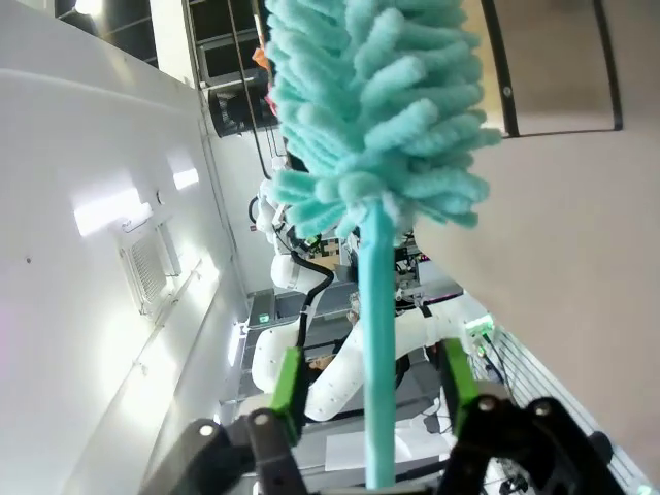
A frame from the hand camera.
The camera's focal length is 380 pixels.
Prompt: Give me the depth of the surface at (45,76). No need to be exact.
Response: It's about 176 cm away.

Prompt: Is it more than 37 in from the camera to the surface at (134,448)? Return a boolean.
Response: true

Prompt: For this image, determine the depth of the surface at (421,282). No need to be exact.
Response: Roughly 244 cm.

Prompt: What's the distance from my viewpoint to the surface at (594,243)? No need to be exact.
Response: Depth: 37 cm.

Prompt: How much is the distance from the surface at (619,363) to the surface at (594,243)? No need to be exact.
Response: About 15 cm, straight-line.

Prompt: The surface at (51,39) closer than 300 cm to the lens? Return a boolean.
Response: true

